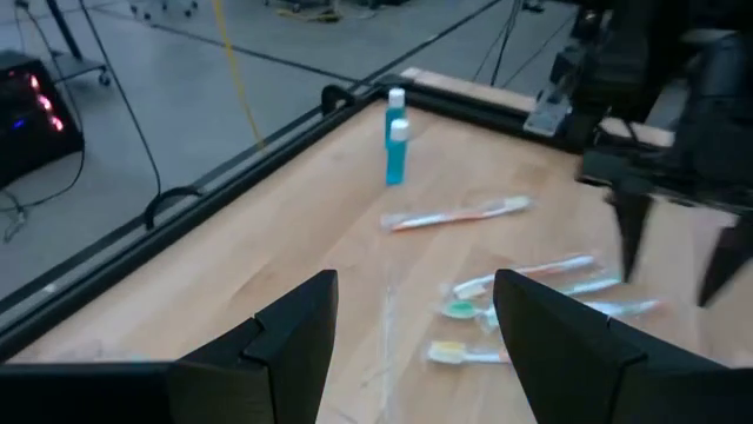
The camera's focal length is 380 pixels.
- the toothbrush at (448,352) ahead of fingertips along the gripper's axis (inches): 8
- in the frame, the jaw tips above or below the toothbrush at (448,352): above
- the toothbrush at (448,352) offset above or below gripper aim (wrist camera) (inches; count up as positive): -7
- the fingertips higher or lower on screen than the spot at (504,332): higher
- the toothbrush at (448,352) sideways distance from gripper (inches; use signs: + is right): +2
